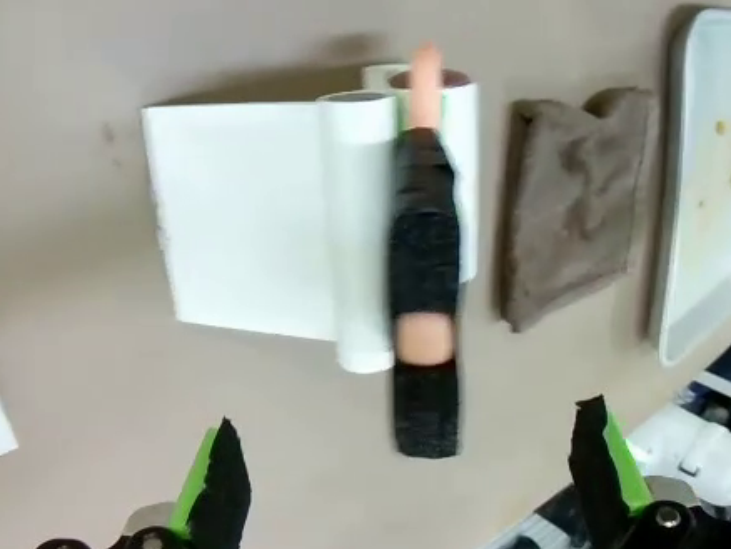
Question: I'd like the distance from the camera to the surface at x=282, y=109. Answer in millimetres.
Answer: 221 millimetres

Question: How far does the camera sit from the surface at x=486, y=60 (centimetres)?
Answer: 34 centimetres

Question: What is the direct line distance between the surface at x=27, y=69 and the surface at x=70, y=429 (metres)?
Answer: 0.17 metres

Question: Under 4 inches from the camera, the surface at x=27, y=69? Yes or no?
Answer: no

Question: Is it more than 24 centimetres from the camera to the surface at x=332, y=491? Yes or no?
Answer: yes

